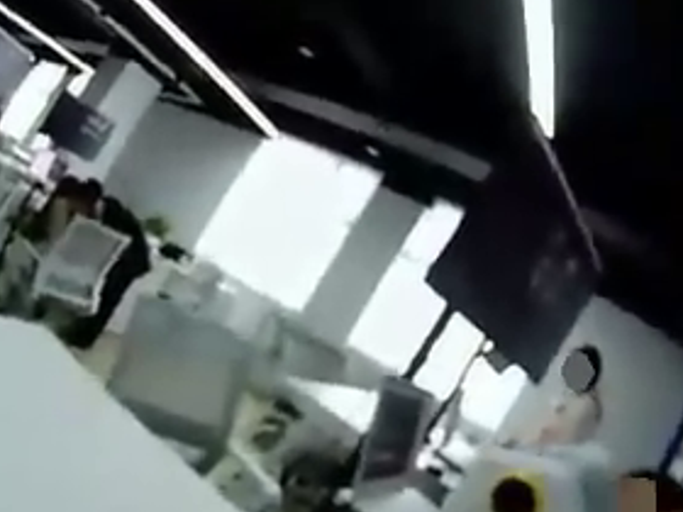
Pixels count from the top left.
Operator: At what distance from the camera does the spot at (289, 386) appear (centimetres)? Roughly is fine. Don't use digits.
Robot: Two hundred thirty-four centimetres.
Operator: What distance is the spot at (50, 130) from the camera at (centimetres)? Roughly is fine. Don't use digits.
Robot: Three hundred centimetres.
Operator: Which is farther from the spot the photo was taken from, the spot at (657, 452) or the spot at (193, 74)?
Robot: The spot at (193, 74).
